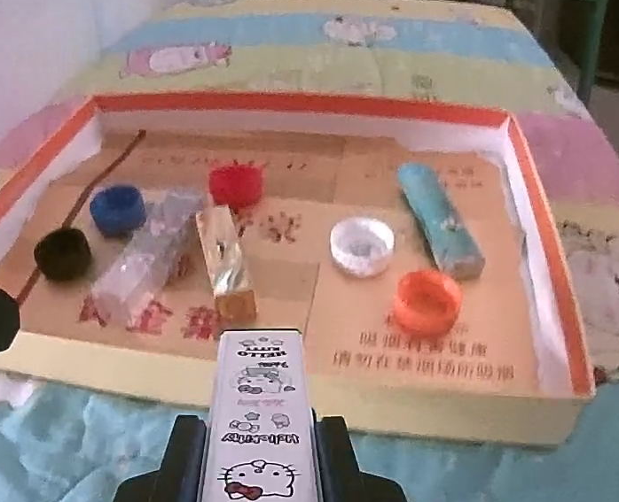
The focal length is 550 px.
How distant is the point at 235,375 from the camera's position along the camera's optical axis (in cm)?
13.2

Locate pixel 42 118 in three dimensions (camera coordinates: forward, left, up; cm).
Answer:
(43.3, 23.3, 12.1)

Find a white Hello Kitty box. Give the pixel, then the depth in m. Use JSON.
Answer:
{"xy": [262, 428], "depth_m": 0.113}

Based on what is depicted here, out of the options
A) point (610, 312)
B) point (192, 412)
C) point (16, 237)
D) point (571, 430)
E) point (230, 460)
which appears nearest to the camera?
point (230, 460)

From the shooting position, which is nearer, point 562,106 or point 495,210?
point 495,210

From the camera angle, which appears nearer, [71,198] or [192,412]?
[192,412]

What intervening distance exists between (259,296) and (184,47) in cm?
40.2

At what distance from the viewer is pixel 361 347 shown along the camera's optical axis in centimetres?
22.8

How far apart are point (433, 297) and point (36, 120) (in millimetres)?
375

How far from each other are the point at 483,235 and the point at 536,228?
0.031 m

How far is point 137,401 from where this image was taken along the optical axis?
207 mm

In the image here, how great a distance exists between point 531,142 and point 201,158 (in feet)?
0.775

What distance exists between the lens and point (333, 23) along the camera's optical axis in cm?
59.8

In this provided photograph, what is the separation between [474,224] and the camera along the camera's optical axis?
0.290 metres

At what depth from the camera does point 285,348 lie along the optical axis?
14.3 centimetres

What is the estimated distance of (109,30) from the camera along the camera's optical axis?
1.971ft

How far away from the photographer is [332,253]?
0.886 ft

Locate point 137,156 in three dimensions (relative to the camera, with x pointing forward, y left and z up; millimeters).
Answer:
(356, 116, 66)
